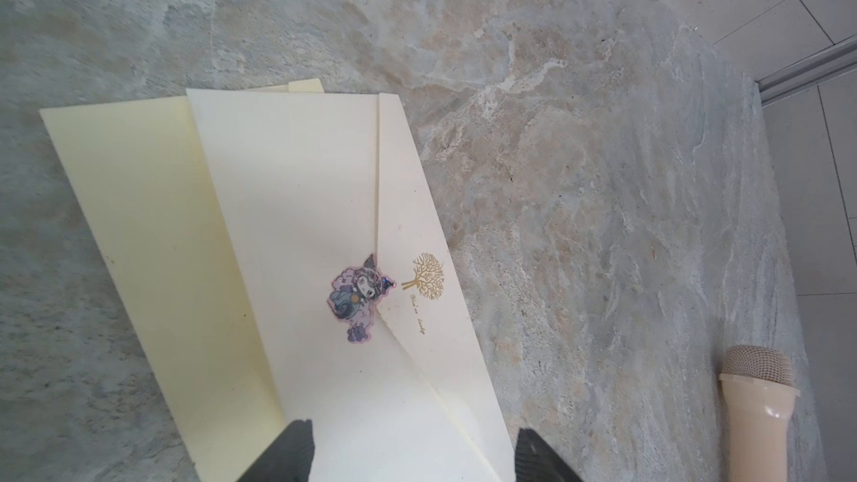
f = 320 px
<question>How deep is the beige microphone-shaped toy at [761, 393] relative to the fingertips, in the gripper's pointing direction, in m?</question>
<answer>0.130 m</answer>
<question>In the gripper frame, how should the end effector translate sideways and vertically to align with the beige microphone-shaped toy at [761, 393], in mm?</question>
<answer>304 mm to the right; 135 mm down</answer>
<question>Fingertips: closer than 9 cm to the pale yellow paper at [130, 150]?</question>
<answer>no</answer>
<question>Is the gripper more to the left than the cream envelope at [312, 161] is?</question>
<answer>no</answer>
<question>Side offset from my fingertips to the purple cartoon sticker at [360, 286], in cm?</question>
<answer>2.5 cm to the left</answer>
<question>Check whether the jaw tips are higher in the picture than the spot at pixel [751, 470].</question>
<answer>yes</answer>
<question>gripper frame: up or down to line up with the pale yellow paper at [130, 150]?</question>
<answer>up</answer>
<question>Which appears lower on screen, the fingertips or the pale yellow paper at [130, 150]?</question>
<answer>the fingertips</answer>
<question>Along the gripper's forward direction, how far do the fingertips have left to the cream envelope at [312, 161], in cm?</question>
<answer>10.5 cm</answer>
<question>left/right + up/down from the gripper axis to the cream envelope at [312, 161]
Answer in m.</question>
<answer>0.049 m to the left; 0.054 m up</answer>
